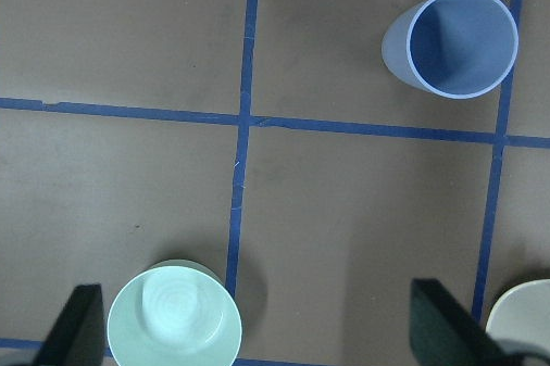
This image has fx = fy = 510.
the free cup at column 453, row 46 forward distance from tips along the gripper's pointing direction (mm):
287
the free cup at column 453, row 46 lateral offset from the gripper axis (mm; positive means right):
192
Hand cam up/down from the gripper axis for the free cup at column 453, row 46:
up
